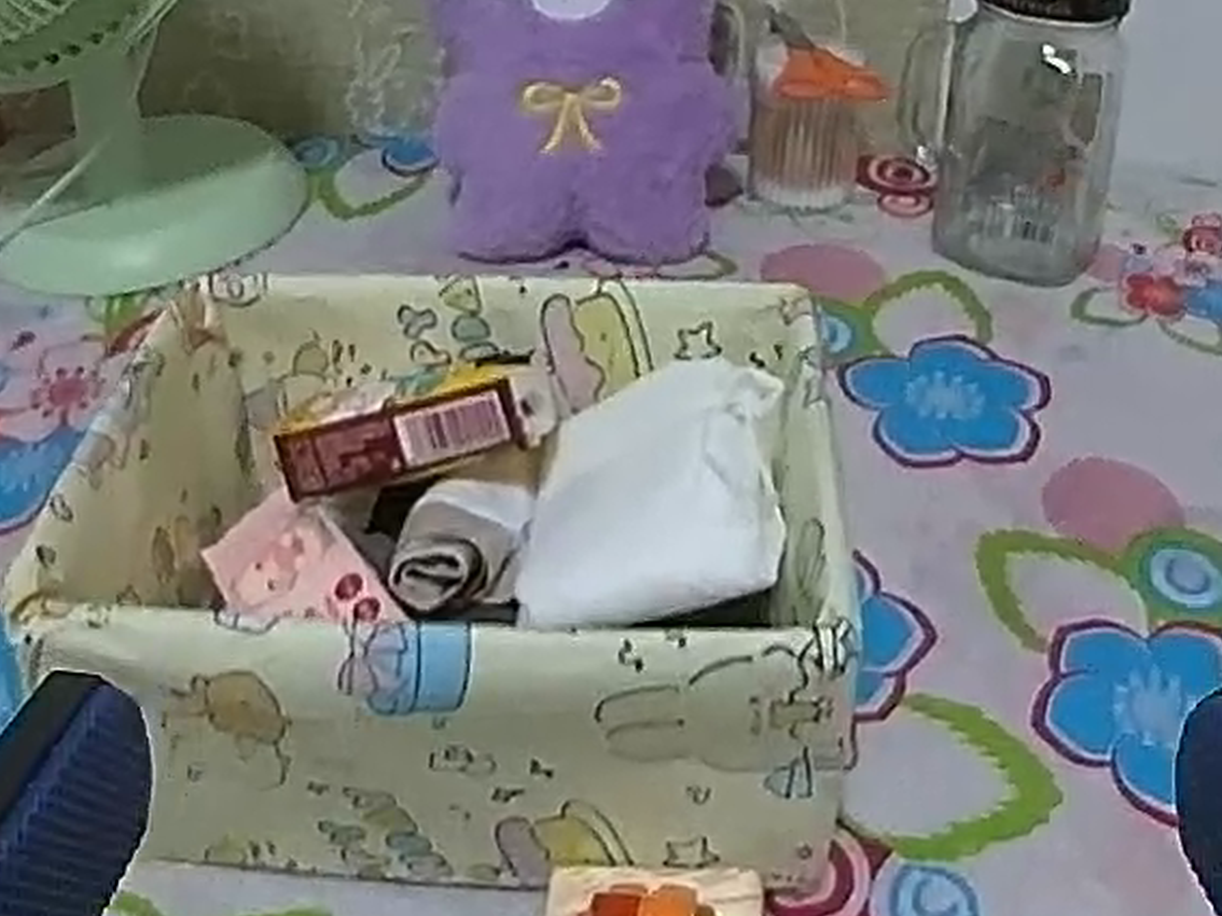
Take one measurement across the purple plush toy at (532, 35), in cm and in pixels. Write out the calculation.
Real size: about 13.1 cm
Opposite edges: (435, 38), (713, 30)
Size in the image = sqrt((713 - 435)^2 + (38 - 30)^2) = 278 px
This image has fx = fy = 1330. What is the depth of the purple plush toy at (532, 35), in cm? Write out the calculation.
Depth = focal length * real size / size in the image = 1330 * 13.1 / 278 = 62.7 cm
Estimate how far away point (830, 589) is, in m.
0.288
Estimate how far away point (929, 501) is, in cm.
46.7
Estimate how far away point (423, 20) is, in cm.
71.0
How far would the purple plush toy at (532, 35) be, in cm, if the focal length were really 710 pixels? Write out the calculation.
Depth = focal length * real size / size in the image = 710 * 13.1 / 278 = 33.5 cm
